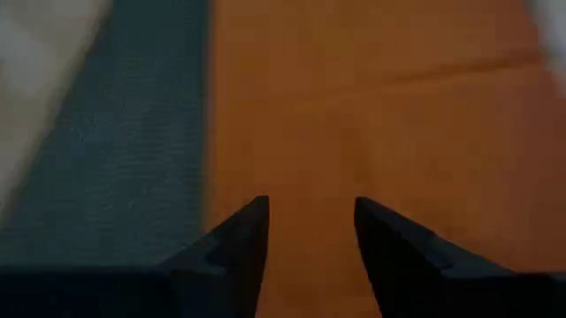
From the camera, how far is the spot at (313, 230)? The camera is 6.6 in from the spot at (313, 230).
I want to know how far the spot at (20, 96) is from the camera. Roughly 8.9 in from the viewpoint.
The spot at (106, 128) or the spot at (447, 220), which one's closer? The spot at (447, 220) is the nearer one.
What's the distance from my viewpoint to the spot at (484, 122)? Estimated at 7.2 in.
